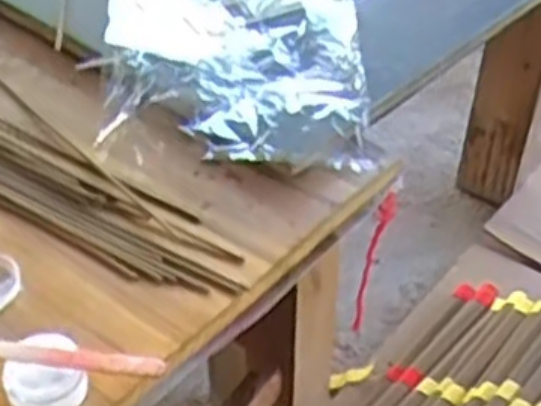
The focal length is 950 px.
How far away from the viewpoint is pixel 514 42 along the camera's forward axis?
3.439 ft

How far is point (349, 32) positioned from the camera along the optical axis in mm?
665

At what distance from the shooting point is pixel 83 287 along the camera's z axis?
0.52 m

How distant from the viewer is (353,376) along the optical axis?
3.287 feet

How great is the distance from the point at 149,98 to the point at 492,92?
632mm

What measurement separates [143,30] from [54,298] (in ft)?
0.71

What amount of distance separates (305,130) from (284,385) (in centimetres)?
21.3

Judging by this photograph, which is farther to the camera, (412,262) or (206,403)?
(412,262)

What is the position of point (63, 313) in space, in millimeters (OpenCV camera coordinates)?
(-107, 58, 508)

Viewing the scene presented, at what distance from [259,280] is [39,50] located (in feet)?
0.86

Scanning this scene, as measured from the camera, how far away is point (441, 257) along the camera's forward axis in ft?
3.70

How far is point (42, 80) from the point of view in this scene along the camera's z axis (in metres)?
0.66

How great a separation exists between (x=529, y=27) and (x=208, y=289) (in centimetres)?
64.3

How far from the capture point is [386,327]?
42.38 inches

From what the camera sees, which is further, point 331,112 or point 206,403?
point 206,403

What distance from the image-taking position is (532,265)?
1119 mm

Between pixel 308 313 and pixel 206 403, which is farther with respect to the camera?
pixel 206 403

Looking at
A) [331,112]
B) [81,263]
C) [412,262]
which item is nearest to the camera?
[81,263]

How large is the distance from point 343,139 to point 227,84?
85 millimetres

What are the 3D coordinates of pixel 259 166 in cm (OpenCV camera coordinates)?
(-0.7, -2.3, 58.9)

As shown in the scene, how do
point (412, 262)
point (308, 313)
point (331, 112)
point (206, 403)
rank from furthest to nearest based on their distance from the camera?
1. point (412, 262)
2. point (206, 403)
3. point (308, 313)
4. point (331, 112)

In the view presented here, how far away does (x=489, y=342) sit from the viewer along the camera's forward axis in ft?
3.23

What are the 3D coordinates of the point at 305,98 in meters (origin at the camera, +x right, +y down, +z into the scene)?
(0.023, -0.068, 0.619)
